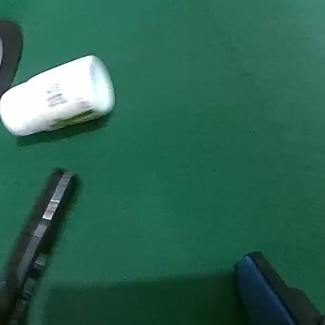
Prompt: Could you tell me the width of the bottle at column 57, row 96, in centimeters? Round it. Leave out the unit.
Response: 3

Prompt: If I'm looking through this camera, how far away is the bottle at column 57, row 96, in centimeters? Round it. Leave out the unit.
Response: 15

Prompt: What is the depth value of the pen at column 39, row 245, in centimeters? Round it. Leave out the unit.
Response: 14

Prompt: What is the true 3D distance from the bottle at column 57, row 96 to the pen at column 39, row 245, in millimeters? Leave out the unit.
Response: 72

